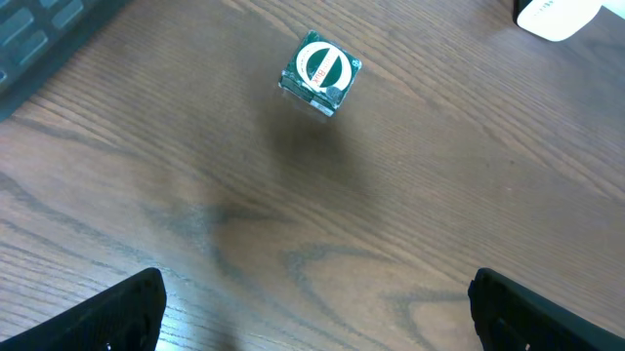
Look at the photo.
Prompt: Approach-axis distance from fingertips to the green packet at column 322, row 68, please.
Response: ~25.0 cm

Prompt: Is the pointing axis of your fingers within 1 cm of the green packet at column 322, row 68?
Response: no

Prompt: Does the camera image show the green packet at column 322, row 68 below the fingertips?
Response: no

